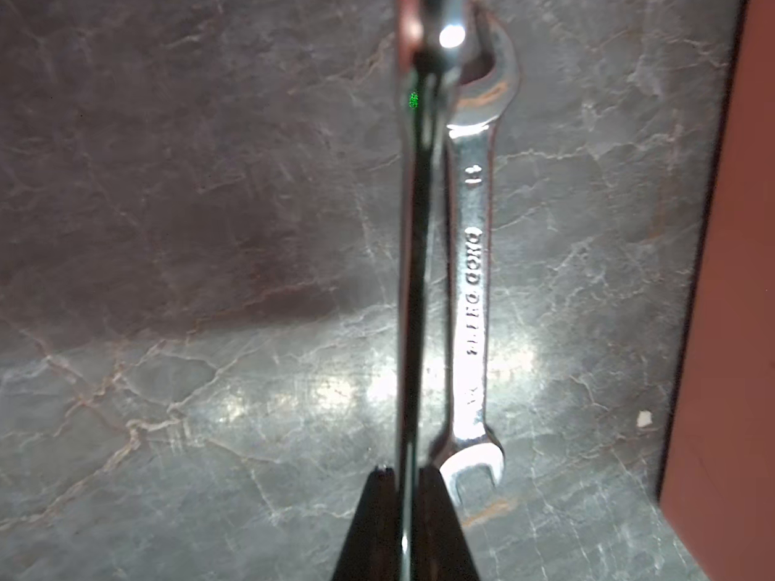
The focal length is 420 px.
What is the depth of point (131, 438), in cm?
12.5
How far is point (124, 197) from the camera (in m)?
0.11
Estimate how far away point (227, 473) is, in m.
0.14
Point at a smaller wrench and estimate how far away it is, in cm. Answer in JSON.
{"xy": [468, 446], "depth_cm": 14.8}
